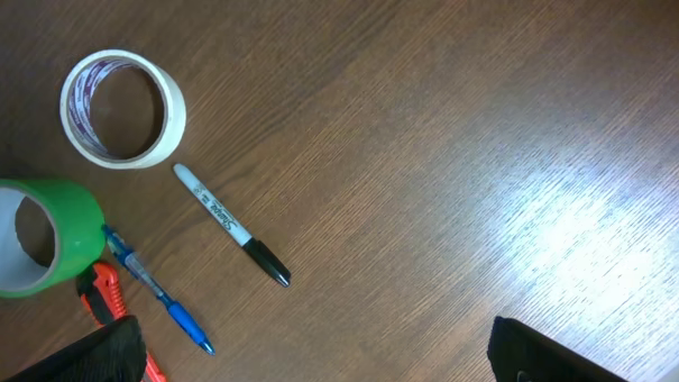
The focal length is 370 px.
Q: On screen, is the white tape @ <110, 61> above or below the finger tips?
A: above
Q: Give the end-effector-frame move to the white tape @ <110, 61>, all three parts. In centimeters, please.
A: 16.6 centimetres to the left; 5.3 centimetres up; 23.0 centimetres forward
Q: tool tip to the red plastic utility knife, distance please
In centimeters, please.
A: 29.0 centimetres
